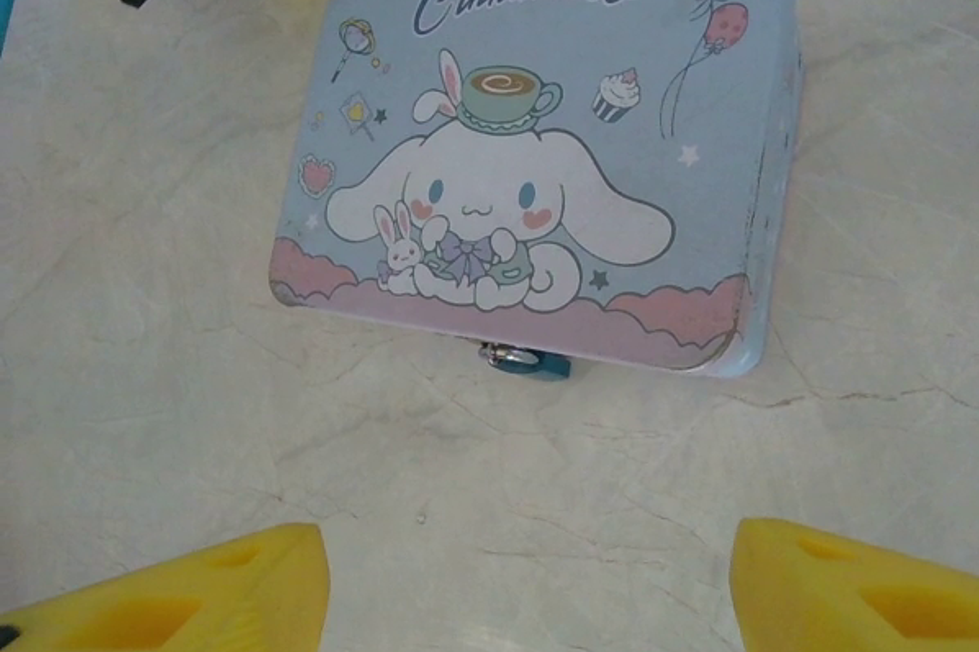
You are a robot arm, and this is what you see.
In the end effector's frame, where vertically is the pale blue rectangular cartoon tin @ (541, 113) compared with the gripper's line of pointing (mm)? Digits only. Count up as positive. 39
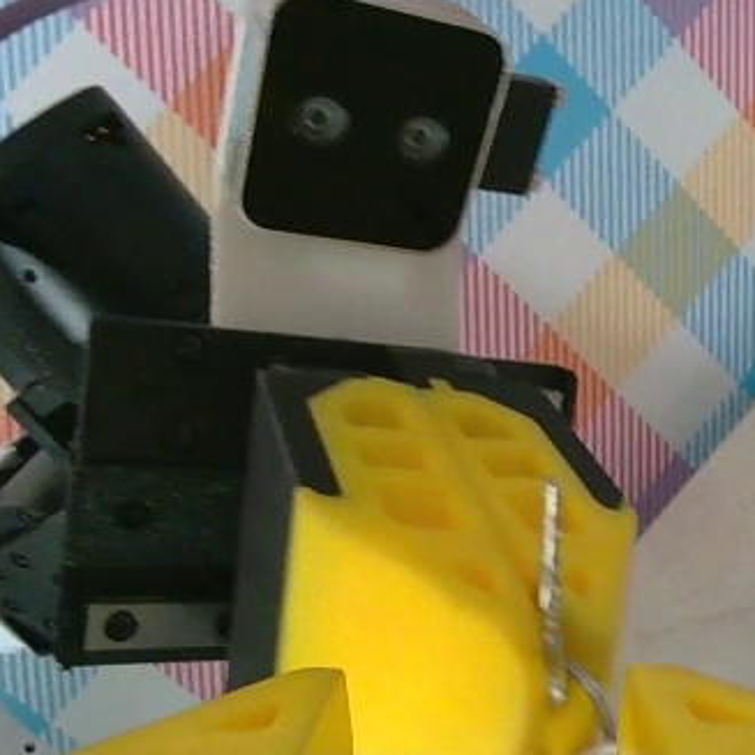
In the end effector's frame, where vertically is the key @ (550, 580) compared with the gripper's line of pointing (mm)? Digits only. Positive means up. 3
